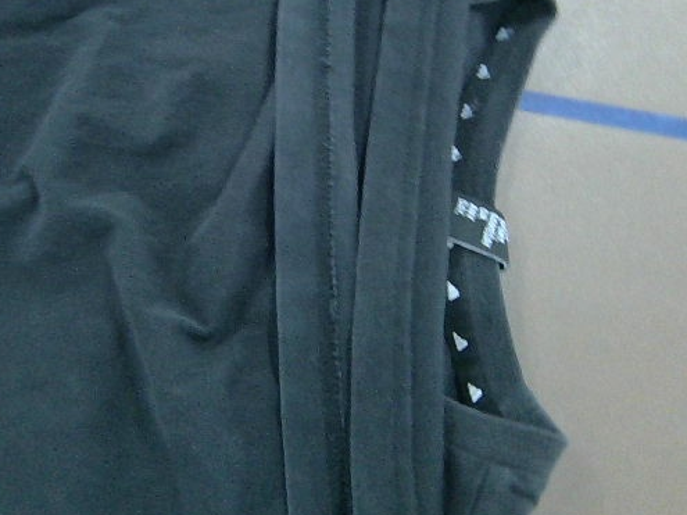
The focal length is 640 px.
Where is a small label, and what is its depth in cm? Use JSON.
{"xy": [478, 224], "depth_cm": 25.0}
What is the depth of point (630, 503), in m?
0.225
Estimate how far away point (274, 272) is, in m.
0.244
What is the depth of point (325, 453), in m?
0.219
